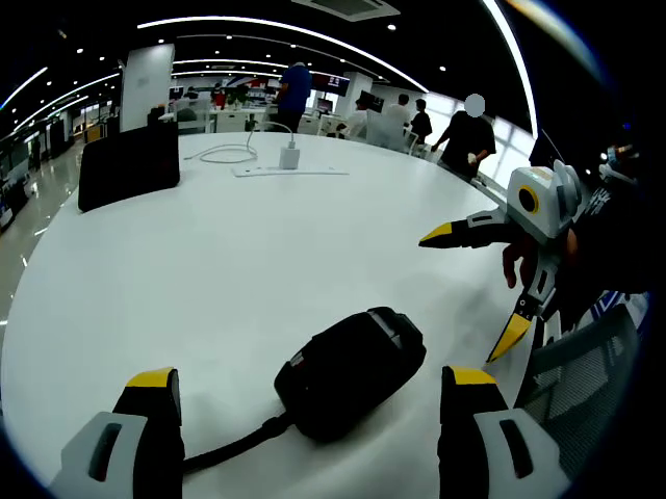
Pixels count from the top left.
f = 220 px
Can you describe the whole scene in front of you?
I'm looking across a large white table with a rounded black item close to my gripper, a black boxy object to the left, and a white power strip with a plug and cable toward the back. On the right, a hand is near a second gripper with yellow-tipped fingers. Behind the table is an open office with people, desks, screens and bright strip lights on a dark ceiling.
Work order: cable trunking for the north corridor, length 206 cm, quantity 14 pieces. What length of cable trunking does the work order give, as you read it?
The work order gives a length of 206 cm.
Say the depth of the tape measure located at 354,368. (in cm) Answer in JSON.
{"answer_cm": 9.4}
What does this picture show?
It shows a wide-angle view of a white table in an office, with a black object on it near my gripper's fingers and another gripper held at the right.
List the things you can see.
I can see a white table, a rounded black object, a black boxy object, a power strip with a white cable, yellow-tipped gripper fingers, people, desks, screens and ceiling lights.
